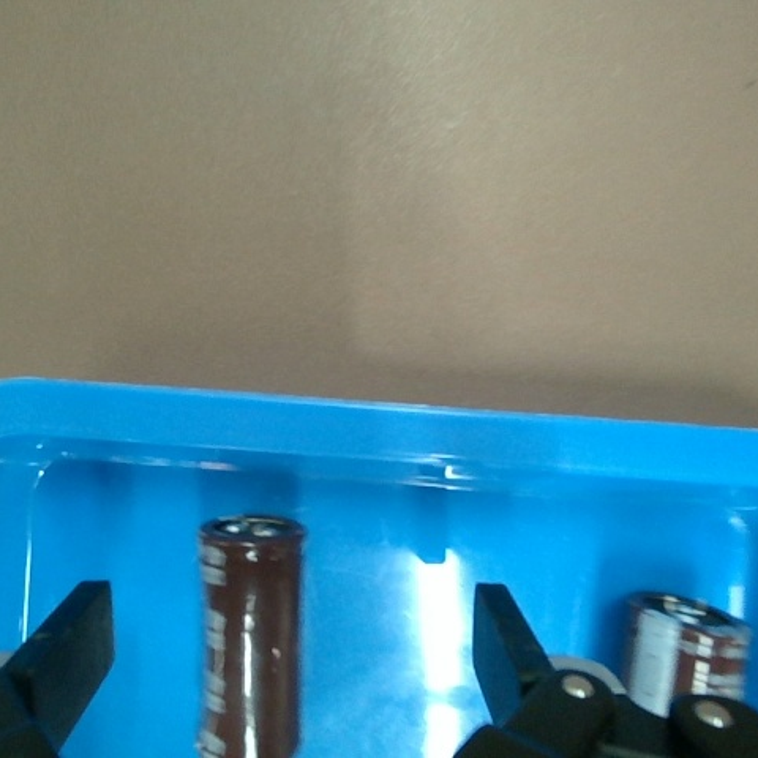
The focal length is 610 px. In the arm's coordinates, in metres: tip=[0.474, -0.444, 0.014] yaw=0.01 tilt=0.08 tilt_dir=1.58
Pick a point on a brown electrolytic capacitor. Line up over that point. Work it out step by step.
Brown electrolytic capacitor: at (251, 634)
Going straight down, the gripper lands at: (293, 617)
Error right in the picture ≈ -0.009 m
Error up in the picture ≈ 0.002 m
Picture right, in the arm's axes = (cos(yaw), sin(yaw)) = (cos(0.01), sin(0.01)) = (1.000, 0.010)
Picture up, in the arm's axes = (-sin(yaw), cos(yaw)) = (-0.010, 1.000)
Move = error right × picture right + error up × picture up = -0.009 × (1.000, 0.010) + 0.002 × (-0.010, 1.000) = (-0.009, 0.002) m
Target = tip + move = (0.474, -0.444) + (-0.009, 0.002) = (0.465, -0.442) m
Distance to move = √((-0.009)² + 0.002²) = 0.009 m
Lined up to begin with (within 0.02 m)? 0.009 < 0.02, so yes
